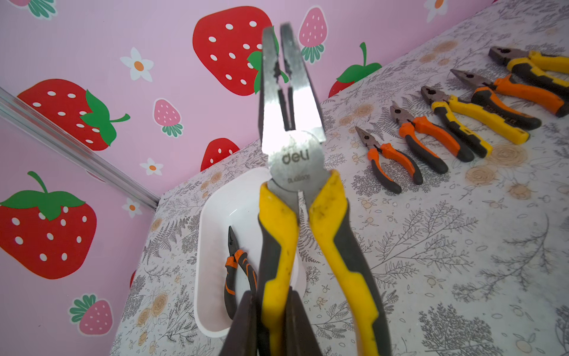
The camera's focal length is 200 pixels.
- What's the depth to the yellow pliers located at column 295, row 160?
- About 7.5 centimetres from the camera.
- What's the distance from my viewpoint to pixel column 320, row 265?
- Roughly 28.0 centimetres from the viewpoint.
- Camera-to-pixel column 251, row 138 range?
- 58.1 centimetres, roughly.
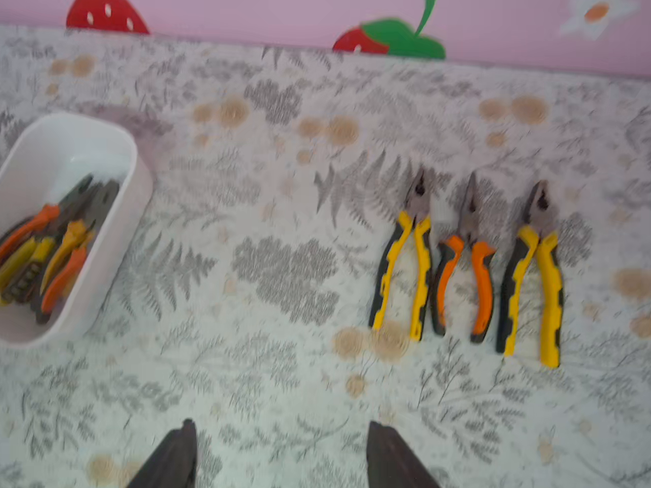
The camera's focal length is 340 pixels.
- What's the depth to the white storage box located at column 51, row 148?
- About 40.0 centimetres from the camera.
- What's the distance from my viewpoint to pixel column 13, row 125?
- Roughly 44.7 centimetres from the viewpoint.
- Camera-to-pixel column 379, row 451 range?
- 8.8 centimetres, roughly.
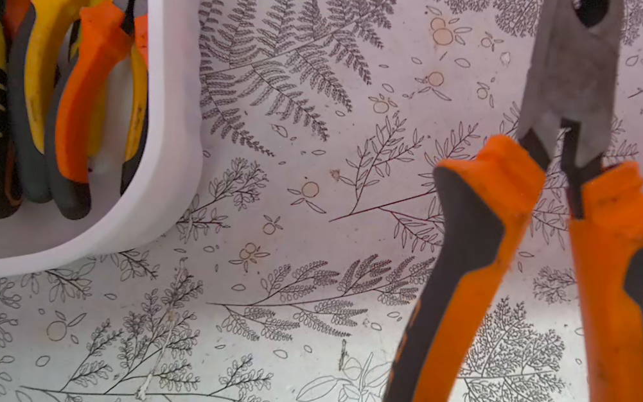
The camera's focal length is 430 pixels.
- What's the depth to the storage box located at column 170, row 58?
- About 18.9 centimetres from the camera.
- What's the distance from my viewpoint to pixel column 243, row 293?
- Roughly 22.8 centimetres from the viewpoint.
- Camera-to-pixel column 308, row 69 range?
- 24.0 centimetres, roughly.
